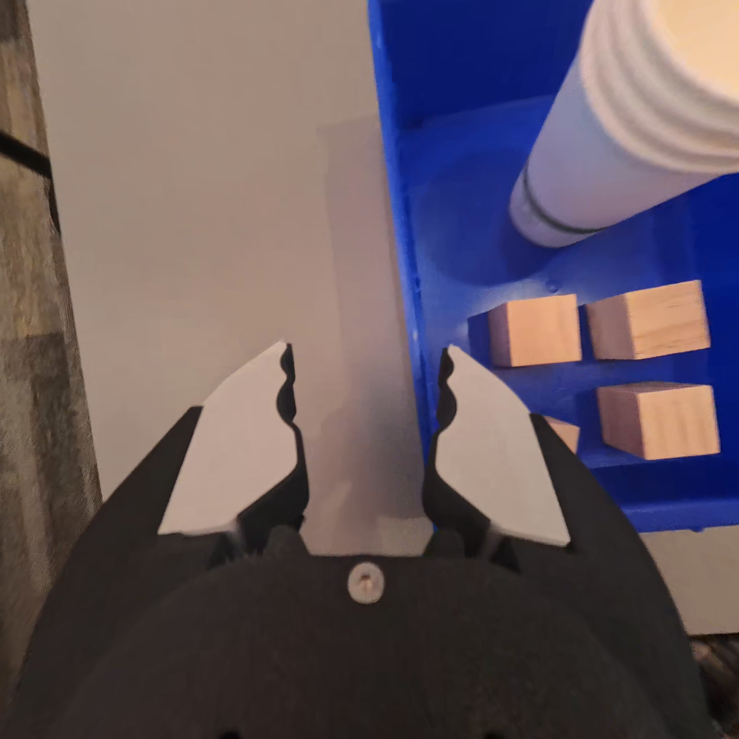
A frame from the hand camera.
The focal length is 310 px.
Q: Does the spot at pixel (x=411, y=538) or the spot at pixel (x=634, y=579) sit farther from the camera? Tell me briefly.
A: Probably the spot at pixel (x=411, y=538).
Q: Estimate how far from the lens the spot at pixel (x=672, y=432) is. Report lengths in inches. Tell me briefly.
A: I'd estimate 7.0 inches.
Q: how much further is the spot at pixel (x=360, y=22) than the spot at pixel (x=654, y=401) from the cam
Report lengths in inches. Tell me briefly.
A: I'd say 1.9 inches.
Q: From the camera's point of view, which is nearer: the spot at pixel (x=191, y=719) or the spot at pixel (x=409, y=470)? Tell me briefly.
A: The spot at pixel (x=191, y=719) is closer.
